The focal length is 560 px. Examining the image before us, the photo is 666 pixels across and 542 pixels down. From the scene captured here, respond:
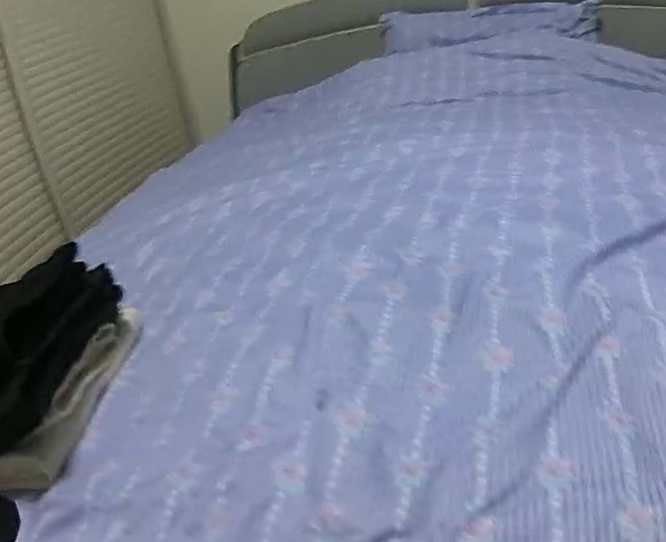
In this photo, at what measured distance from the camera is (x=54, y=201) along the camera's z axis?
5.954ft

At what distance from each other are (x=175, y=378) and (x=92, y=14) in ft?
6.654

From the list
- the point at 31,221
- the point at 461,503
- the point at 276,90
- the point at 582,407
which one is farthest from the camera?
the point at 276,90

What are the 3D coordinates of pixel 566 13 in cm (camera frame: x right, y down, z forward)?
(66.7, -87.6, 154.8)

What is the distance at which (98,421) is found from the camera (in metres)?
0.516

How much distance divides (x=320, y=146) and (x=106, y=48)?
1455 millimetres

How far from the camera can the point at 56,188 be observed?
1.822 metres

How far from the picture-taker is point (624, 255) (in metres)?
0.511

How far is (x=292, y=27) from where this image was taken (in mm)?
2015

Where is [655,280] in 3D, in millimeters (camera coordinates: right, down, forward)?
(295, -4, 459)

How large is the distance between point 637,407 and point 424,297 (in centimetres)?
22.8

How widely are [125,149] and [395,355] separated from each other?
2048mm

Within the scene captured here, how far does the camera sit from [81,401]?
51.7cm

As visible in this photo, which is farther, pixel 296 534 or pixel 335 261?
pixel 335 261

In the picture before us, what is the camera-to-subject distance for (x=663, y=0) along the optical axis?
1496 millimetres

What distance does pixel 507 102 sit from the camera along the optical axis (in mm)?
1255

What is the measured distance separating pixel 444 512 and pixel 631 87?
4.427ft

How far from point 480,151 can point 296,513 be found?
2.230ft

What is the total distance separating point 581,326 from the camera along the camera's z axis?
16.82 inches

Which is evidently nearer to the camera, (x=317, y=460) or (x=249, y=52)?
(x=317, y=460)

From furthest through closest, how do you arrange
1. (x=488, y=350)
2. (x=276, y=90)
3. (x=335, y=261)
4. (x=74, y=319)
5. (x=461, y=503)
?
(x=276, y=90), (x=335, y=261), (x=74, y=319), (x=488, y=350), (x=461, y=503)

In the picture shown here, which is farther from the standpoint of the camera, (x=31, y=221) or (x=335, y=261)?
(x=31, y=221)

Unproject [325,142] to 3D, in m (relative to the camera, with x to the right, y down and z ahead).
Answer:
(-0.023, -0.275, 1.174)
